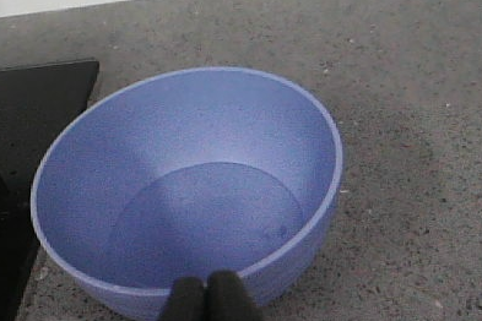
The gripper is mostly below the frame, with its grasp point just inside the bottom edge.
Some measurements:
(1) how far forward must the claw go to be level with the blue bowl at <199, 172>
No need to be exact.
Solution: Estimated 23 centimeters.
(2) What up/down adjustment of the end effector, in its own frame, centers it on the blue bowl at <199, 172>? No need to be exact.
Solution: Move the gripper 6 centimeters down.
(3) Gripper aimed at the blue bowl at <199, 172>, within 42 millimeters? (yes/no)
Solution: No
